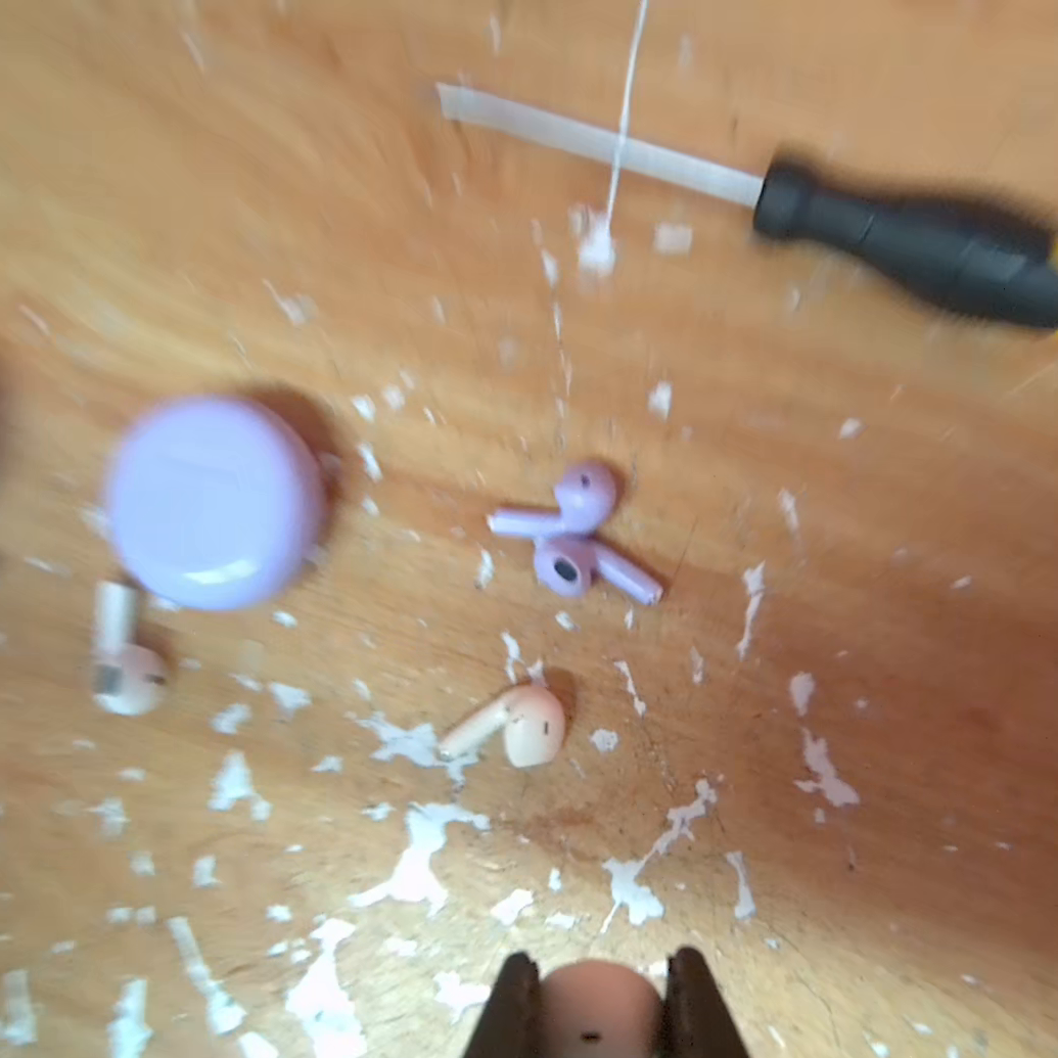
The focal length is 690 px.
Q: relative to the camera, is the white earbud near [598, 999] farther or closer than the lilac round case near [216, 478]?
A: Closer
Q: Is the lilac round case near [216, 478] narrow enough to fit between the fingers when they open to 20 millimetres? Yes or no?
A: No
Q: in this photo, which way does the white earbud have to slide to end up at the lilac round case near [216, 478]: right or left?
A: Left
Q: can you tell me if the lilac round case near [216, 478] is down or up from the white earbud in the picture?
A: Up
